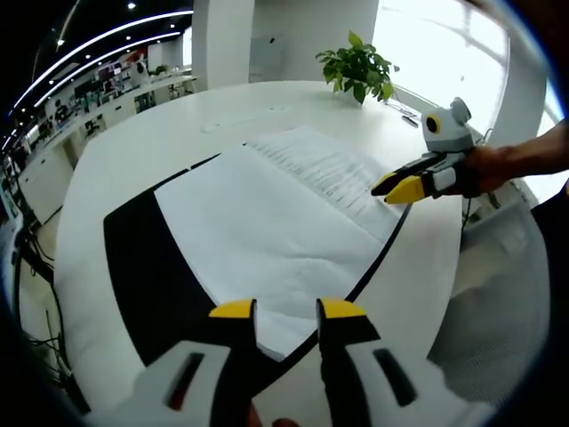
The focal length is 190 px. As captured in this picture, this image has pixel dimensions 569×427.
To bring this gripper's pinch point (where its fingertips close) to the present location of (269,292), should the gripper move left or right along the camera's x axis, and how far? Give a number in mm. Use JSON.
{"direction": "left", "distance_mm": 20}

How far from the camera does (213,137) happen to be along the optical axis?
37.9 cm

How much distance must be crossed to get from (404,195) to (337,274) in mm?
117

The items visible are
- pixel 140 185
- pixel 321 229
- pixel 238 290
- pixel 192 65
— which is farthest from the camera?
pixel 192 65

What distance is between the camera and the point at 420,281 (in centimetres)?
18.6

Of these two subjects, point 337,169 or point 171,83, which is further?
point 171,83

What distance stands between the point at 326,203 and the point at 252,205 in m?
0.100

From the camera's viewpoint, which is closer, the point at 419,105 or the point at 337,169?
the point at 337,169

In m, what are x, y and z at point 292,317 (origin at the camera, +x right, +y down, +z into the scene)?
(0.005, 0.095, 0.154)

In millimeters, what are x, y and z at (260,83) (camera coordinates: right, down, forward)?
(-159, -801, 945)

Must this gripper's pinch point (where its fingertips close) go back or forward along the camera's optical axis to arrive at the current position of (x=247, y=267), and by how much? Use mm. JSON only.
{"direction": "forward", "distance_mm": 69}

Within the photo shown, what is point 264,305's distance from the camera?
0.524ft

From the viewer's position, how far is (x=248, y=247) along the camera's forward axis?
0.200 m

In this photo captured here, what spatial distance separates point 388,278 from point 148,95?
189.99 inches

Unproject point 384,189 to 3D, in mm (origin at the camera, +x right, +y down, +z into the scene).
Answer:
(133, -33, 229)

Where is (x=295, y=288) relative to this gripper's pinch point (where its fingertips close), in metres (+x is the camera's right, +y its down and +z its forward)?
(0.005, 0.015, 0.057)

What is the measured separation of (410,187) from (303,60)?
2999 millimetres

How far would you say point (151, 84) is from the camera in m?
1.593

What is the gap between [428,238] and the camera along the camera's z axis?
0.234 metres

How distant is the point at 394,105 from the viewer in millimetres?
1042

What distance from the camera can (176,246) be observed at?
7.55 inches

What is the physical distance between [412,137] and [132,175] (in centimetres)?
87.4

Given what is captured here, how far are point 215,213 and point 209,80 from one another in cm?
275.7

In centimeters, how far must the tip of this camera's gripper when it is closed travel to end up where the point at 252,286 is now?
6.8

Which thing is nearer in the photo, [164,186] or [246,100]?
[164,186]

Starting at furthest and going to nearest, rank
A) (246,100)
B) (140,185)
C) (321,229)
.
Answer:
(246,100), (140,185), (321,229)

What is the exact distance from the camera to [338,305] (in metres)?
0.101
